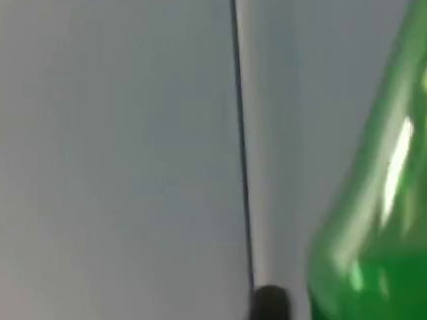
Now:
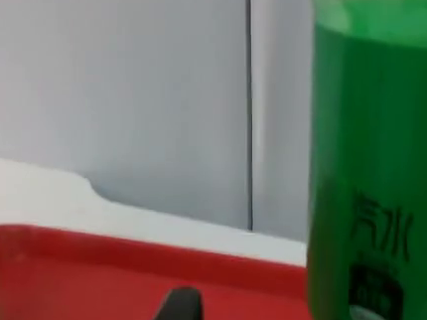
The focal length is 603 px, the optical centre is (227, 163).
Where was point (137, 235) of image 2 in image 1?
out of view
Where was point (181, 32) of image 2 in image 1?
[176, 216]
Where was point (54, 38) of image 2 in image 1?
[48, 223]
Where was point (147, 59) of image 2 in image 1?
[142, 243]
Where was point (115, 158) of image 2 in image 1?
out of view
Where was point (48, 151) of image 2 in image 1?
out of view
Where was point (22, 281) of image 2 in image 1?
out of view
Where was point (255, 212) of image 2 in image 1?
out of view
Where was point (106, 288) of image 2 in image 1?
out of view
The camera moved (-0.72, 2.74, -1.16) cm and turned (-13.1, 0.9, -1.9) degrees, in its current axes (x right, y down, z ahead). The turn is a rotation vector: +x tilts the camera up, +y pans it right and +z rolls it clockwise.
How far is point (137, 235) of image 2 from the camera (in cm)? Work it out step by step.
In image 1: out of view, so can't triangulate
Estimated depth ~ 36.6 cm
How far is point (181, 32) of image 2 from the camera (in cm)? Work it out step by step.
In image 1: (176, 216)
Lens distortion: small
With the camera's turn undone = (176, 216) rotated by (13.1, -0.9, 1.9) degrees = (167, 76)
Parallax in y = 76 - 32 = 44 px
Pixels from centre = 76 - 163 = -87 px
Depth = (focal length * move down - pixels from centre * move ahead) / parallax = (603 * 2.74 - (-87) * (-1.16)) / 44 = (1652.22 - 100.92) / 44 = 1551.3 / 44 = 35.3 cm
